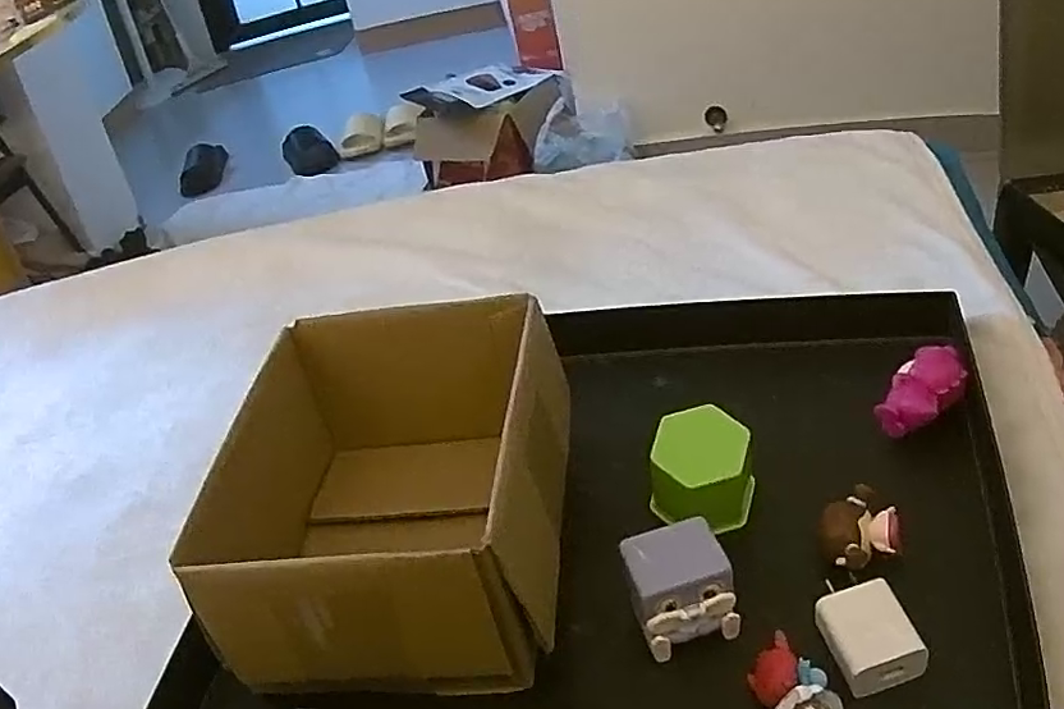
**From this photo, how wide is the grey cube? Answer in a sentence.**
My estimate is 0.05 m.

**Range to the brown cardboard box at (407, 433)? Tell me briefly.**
Around 0.58 m.

